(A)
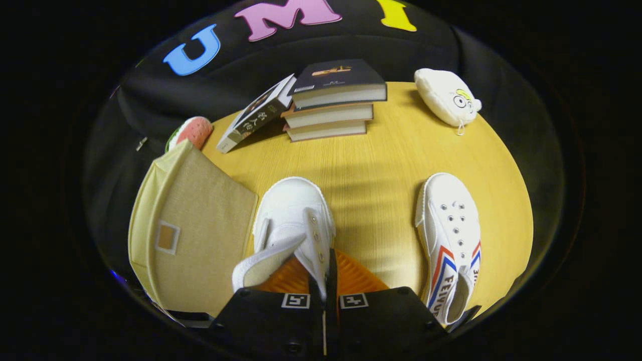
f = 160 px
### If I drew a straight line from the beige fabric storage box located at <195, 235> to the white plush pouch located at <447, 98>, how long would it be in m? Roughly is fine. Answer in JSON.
{"value_m": 0.51}

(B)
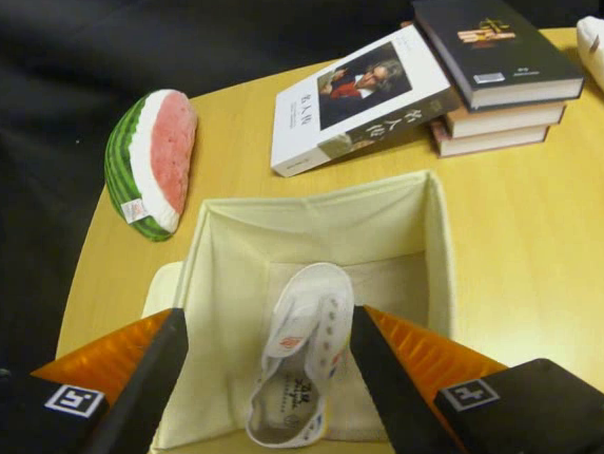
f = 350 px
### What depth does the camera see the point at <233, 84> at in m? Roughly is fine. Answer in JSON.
{"value_m": 0.73}

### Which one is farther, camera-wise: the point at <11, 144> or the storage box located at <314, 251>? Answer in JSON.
{"value": "point at <11, 144>"}

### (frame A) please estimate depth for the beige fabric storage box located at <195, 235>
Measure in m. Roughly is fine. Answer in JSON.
{"value_m": 0.15}

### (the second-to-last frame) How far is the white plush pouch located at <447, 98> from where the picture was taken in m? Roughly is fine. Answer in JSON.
{"value_m": 0.22}

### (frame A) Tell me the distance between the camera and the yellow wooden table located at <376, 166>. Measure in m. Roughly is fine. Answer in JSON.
{"value_m": 0.27}

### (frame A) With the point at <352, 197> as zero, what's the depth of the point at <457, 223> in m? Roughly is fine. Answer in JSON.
{"value_m": -0.11}

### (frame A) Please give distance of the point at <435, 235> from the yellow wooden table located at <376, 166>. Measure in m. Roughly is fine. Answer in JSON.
{"value_m": 0.17}

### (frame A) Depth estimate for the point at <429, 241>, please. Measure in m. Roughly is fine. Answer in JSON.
{"value_m": 0.16}

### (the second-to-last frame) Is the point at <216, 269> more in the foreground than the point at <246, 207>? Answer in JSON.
{"value": true}

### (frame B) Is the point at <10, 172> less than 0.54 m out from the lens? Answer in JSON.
{"value": false}

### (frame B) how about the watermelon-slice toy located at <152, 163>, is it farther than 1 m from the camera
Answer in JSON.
{"value": false}

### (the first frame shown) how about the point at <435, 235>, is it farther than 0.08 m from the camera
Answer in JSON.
{"value": true}

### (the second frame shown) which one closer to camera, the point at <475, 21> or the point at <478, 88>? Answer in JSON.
{"value": "point at <478, 88>"}

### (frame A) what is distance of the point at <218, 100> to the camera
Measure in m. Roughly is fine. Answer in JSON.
{"value_m": 0.54}

